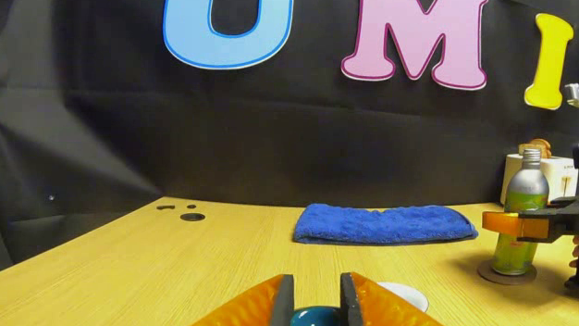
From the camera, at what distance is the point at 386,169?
674mm

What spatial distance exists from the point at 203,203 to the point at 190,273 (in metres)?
0.366

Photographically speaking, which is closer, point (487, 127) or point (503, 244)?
point (503, 244)

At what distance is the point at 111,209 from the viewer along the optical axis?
69.0 centimetres

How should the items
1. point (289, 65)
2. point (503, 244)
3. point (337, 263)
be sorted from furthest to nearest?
point (289, 65) > point (337, 263) > point (503, 244)

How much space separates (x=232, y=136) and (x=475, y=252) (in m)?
0.563

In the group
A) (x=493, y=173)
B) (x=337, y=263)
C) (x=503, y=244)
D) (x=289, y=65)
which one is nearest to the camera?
(x=503, y=244)

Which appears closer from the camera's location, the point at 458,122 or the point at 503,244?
the point at 503,244

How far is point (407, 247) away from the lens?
475 mm

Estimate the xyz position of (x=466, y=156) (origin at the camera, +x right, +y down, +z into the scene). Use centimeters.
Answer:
(44.9, -1.1, 65.9)

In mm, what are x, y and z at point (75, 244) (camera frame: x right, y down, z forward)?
(-359, 158, 384)

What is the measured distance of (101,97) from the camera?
61.0 cm

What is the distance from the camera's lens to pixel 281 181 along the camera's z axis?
69.4 cm

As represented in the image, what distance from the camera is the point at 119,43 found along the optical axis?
57.1 cm

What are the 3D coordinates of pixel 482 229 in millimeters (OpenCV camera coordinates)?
(402, 168, 518)

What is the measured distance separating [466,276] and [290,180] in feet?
1.481

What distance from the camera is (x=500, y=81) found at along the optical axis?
1.955 ft

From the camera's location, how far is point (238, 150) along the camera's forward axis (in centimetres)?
67.1

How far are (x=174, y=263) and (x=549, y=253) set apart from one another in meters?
0.616

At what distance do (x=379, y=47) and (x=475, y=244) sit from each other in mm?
505

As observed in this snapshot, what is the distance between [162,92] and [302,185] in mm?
411

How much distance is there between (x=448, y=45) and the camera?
57.5cm

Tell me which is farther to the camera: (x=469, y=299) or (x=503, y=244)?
(x=503, y=244)
